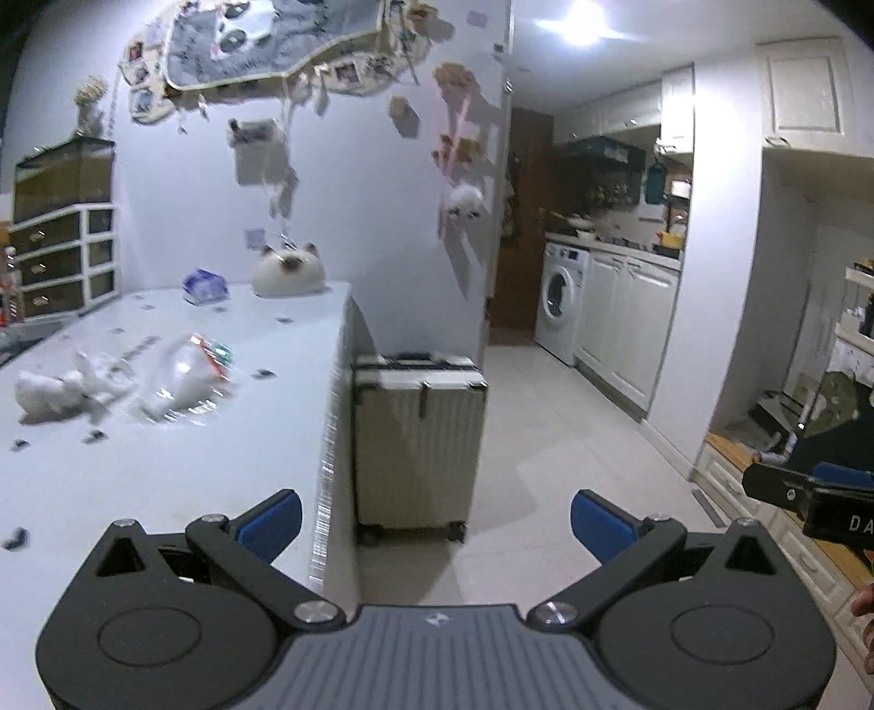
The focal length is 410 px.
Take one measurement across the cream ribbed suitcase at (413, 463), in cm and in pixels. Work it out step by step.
Physical size ≈ 52.7 cm
Edges: (407, 529), (423, 355)
Size in the image = √((423 - 407)² + (529 - 355)²) = 175 px
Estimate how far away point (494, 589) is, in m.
1.079
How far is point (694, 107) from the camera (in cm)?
124.4
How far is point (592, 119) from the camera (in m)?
2.221
